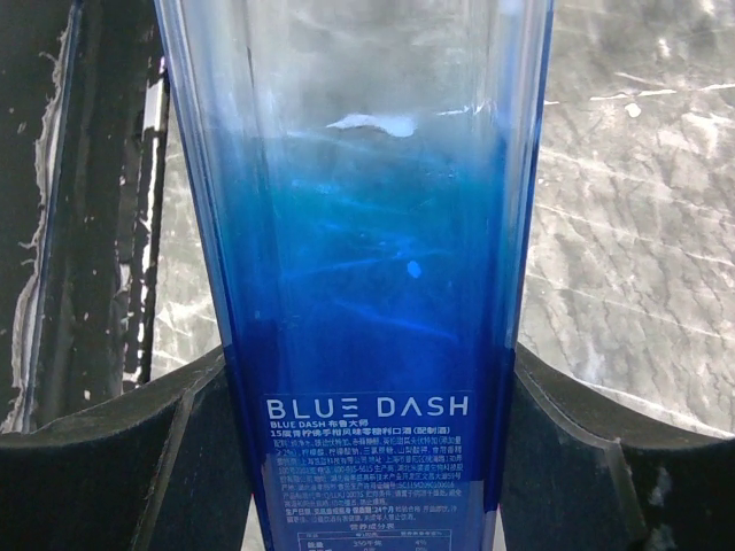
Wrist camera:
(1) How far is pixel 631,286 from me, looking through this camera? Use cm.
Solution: 22.7
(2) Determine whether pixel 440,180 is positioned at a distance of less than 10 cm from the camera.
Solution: Yes
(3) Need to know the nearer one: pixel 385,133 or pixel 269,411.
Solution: pixel 385,133
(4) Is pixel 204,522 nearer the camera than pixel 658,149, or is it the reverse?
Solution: pixel 204,522
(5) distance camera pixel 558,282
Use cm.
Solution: 23.3
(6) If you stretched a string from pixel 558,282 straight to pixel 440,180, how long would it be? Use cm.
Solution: 17.2
